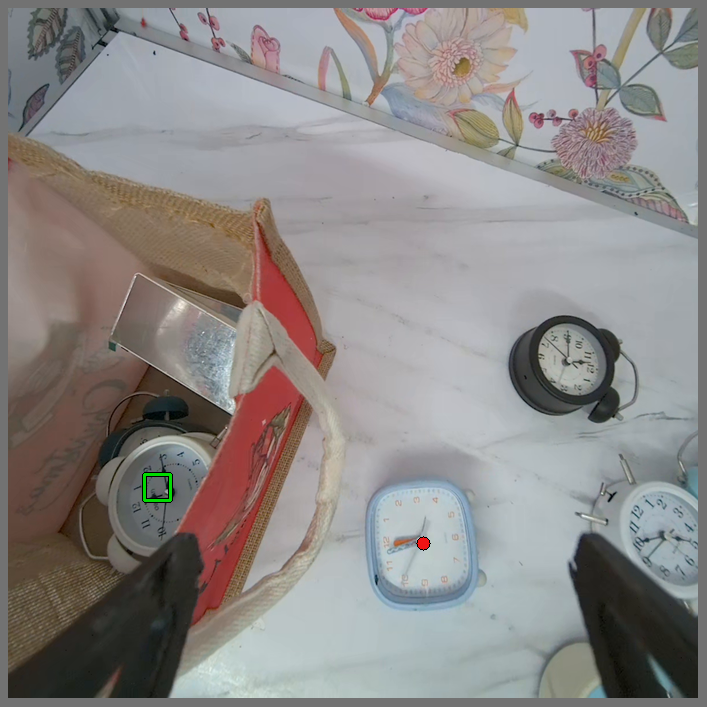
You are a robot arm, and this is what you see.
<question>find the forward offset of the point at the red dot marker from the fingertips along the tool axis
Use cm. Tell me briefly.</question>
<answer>About 15.6 cm along the axis.</answer>
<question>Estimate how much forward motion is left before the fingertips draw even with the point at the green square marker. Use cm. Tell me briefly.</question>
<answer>13.4 cm.</answer>
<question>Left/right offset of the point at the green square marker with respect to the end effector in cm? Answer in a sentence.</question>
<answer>It's 16.0 cm left.</answer>
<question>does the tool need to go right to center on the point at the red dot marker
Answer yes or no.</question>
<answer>yes</answer>
